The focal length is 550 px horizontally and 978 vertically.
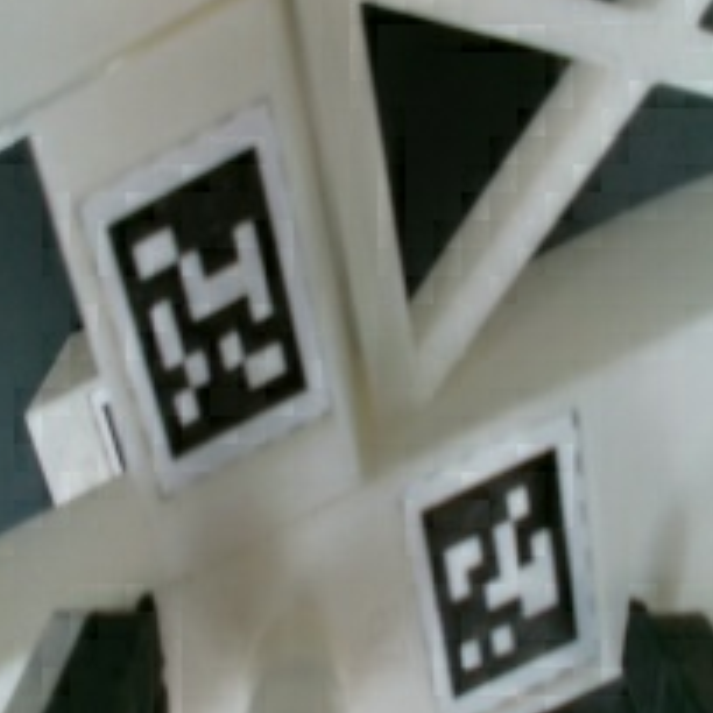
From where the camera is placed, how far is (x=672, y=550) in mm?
89

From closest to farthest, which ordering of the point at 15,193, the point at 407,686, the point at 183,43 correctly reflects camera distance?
the point at 183,43 → the point at 407,686 → the point at 15,193

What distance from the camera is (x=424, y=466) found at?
8.5 centimetres

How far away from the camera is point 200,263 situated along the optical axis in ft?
0.258

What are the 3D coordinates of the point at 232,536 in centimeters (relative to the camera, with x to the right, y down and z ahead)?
(-2.0, 1.6, 8.7)

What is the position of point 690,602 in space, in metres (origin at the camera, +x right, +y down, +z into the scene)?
(0.055, 0.023, 0.091)

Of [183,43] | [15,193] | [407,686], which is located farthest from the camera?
[15,193]

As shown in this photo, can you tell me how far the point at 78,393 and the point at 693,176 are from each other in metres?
0.188

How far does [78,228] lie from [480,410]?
2.37 inches

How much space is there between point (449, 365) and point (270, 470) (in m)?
0.030

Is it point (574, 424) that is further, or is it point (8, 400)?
point (8, 400)

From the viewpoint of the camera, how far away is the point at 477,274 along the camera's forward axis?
0.086m

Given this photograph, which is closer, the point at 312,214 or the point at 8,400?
the point at 312,214

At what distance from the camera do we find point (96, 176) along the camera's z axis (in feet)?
0.247

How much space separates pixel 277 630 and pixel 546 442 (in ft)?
0.150

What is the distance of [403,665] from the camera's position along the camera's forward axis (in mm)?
91

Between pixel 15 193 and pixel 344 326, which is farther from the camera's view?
pixel 15 193

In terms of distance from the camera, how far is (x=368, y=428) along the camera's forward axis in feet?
0.289

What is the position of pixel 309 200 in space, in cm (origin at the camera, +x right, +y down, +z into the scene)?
(-0.7, -1.2, 7.8)

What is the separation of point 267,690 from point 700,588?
0.071 m

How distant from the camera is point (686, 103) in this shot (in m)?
0.168

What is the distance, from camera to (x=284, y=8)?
74 millimetres
